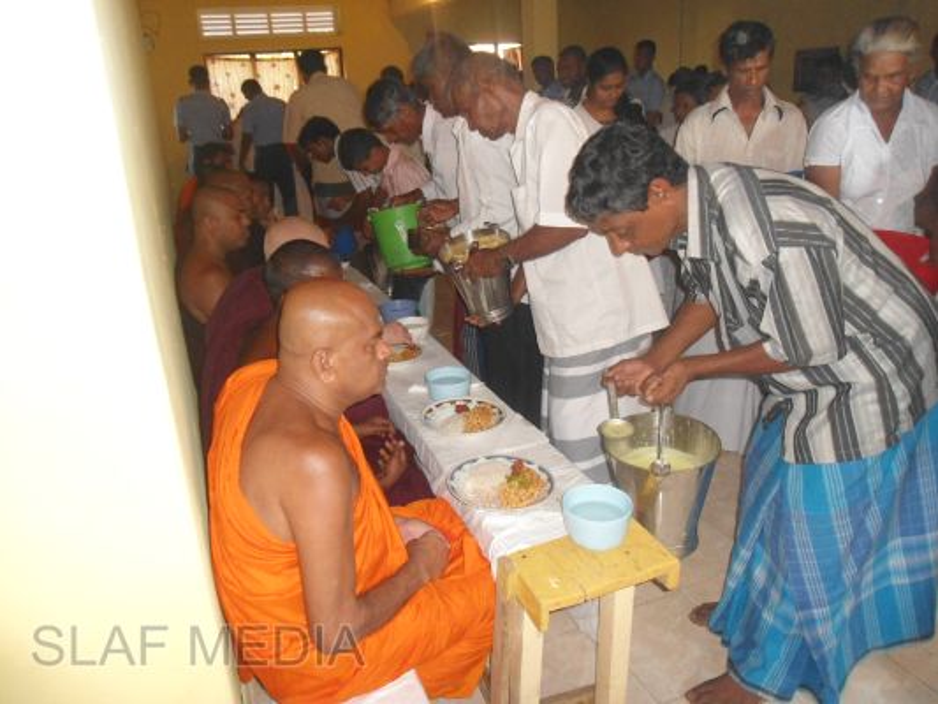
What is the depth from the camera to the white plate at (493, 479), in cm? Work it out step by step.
Edges: (447, 479), (552, 490)
True size across the line of sight: about 24.2 cm
Apparent size = sqrt((552 - 447)^2 + (490 - 479)^2) = 106 px
Focal length: about 700 px
Distance from the camera = focal length * true size / apparent size = 700 * 24.2 / 106 = 159.8 cm
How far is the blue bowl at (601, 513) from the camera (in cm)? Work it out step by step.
Edges: (561, 509), (633, 509)
True size across the line of sight: about 14.5 cm
Apparent size = 633 - 561 = 72 px
Distance from the camera = focal length * true size / apparent size = 700 * 14.5 / 72 = 141.0 cm
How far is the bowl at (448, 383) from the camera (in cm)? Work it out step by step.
Edges: (425, 382), (471, 382)
True size across the line of sight: about 14.5 cm
Apparent size = 471 - 425 = 46 px
Distance from the camera = focal length * true size / apparent size = 700 * 14.5 / 46 = 220.7 cm
